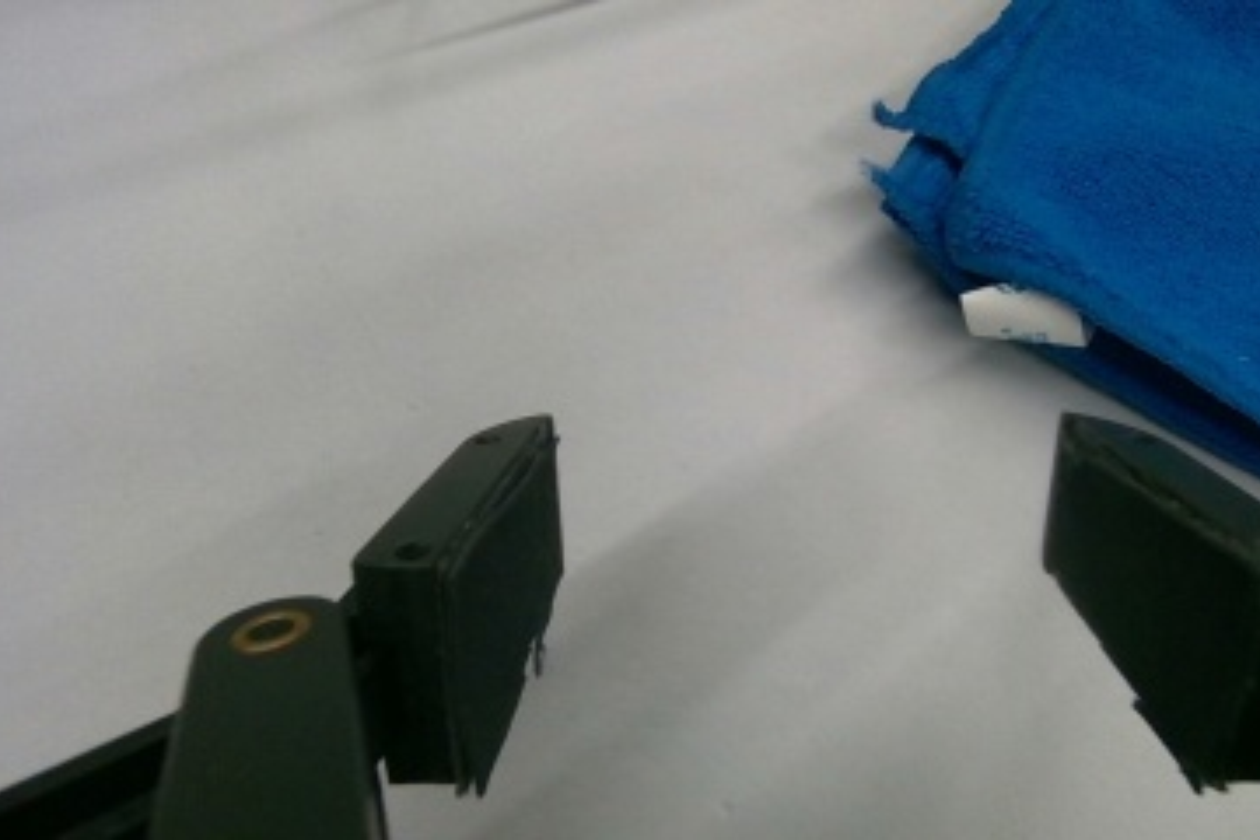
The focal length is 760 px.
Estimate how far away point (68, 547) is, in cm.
12.2
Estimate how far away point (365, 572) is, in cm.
6.5
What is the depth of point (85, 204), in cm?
15.4
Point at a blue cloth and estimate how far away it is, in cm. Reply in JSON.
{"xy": [1181, 166], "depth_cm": 18.6}
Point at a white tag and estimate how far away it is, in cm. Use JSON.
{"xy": [1009, 313], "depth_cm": 15.8}
